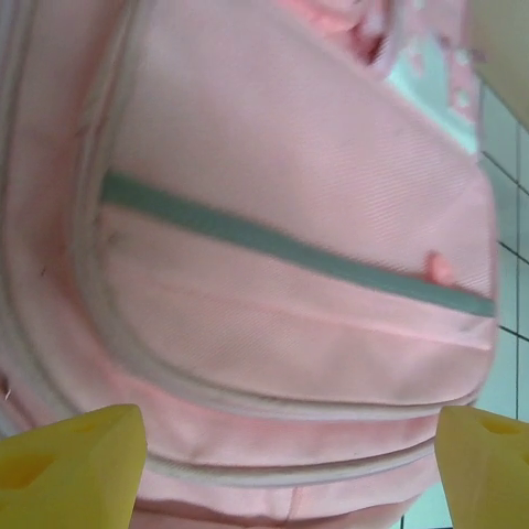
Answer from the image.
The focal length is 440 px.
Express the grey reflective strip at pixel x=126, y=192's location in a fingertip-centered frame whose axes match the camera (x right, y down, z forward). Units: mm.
-49, -57, 36
